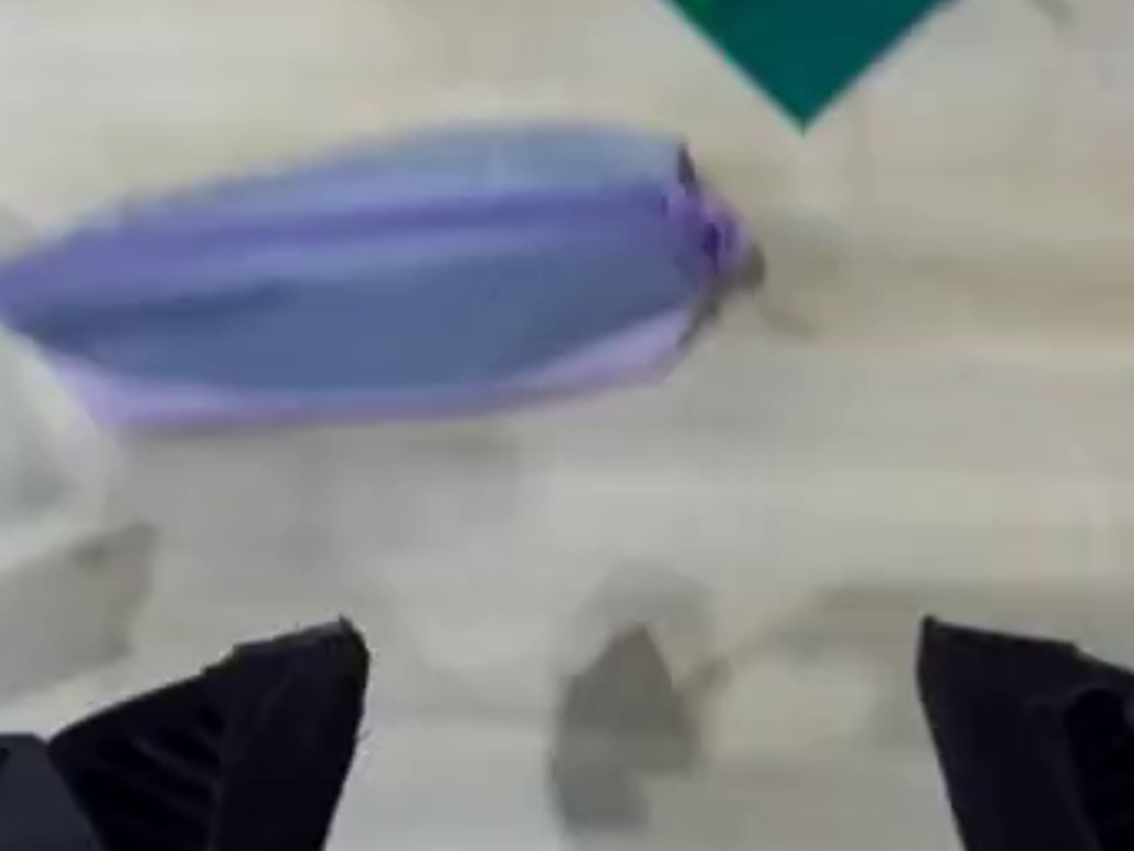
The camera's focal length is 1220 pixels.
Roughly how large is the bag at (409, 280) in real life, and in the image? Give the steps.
Physical size ≈ 21.0 cm
Edges: (46, 350), (731, 218)
Apparent size = sqrt((731 - 46)^2 + (350 - 218)^2) = 698 px
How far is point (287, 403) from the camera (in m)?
0.408
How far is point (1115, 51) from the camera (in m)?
0.410
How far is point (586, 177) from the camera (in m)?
0.334
